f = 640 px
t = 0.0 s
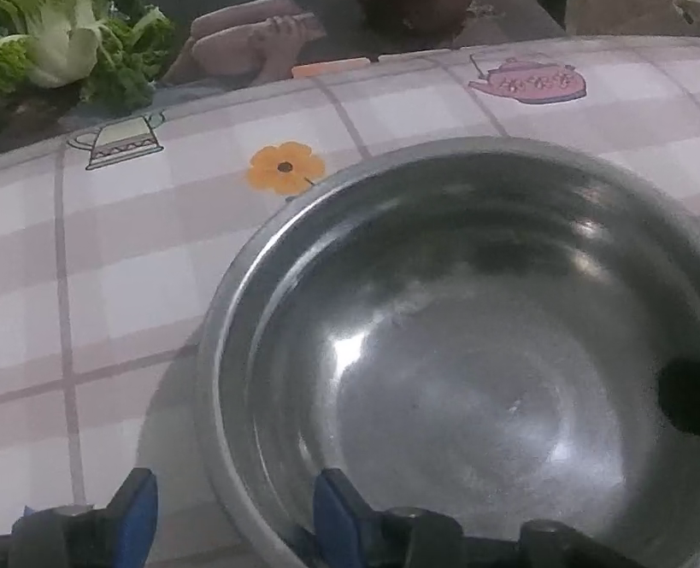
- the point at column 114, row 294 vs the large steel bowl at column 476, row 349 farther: the point at column 114, row 294
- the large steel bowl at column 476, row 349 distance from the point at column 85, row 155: 0.223 m
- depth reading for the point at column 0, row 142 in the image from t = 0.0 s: 0.396 m
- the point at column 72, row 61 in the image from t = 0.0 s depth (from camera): 0.391 m
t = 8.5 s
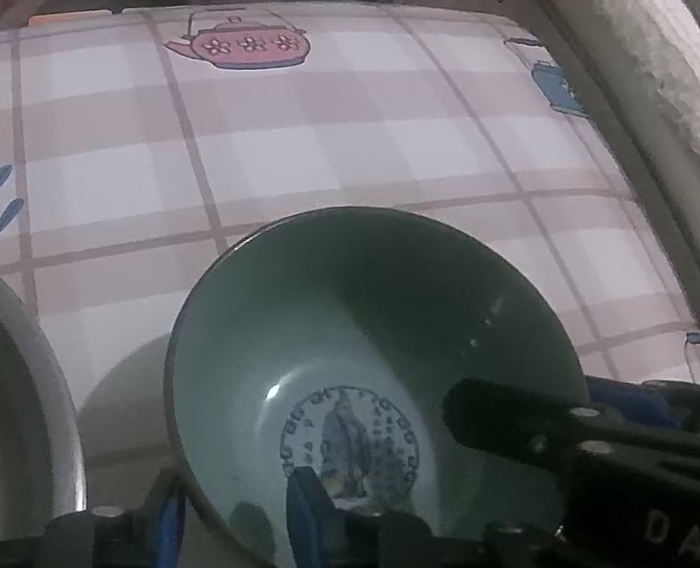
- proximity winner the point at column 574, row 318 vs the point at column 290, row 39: the point at column 574, row 318
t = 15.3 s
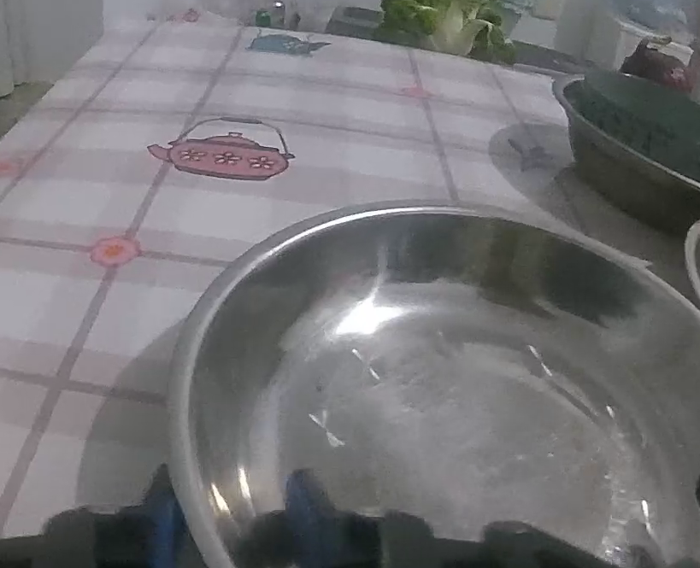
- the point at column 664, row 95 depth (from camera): 0.390 m
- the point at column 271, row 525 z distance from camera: 0.154 m
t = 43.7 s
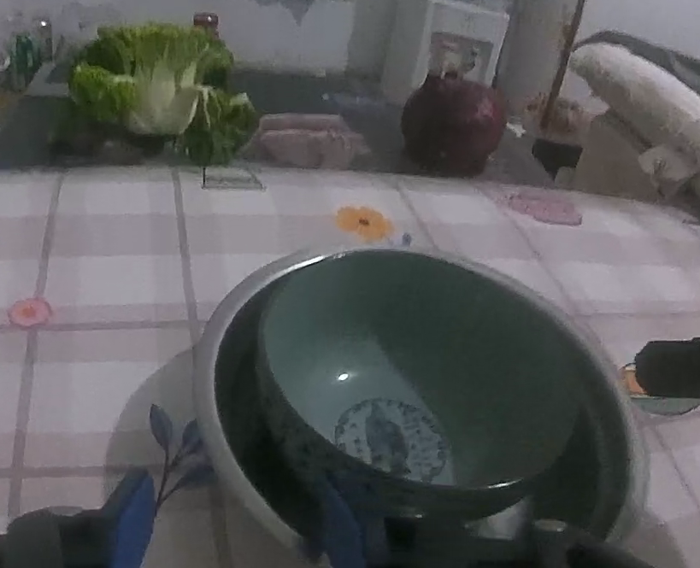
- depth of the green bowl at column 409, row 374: 0.262 m
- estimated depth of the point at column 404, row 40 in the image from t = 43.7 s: 1.831 m
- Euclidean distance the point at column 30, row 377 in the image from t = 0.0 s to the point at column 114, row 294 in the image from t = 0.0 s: 0.049 m
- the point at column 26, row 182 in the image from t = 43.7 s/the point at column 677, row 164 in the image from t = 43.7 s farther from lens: the point at column 677, row 164 in the image from t = 43.7 s
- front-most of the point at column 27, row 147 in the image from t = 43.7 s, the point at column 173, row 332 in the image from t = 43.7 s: the point at column 173, row 332 in the image from t = 43.7 s
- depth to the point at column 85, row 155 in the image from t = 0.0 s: 0.305 m
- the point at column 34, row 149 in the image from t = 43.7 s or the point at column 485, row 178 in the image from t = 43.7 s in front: the point at column 34, row 149 in the image from t = 43.7 s
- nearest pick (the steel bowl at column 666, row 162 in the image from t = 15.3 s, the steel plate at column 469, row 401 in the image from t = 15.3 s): the steel plate
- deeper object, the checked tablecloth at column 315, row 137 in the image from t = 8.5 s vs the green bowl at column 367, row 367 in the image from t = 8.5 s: the checked tablecloth
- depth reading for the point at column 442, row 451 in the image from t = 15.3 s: 0.187 m
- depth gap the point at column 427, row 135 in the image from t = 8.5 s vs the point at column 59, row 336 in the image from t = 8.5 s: 0.103 m
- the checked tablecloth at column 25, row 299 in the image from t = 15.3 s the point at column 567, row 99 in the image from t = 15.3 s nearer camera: the checked tablecloth at column 25, row 299 in the image from t = 15.3 s
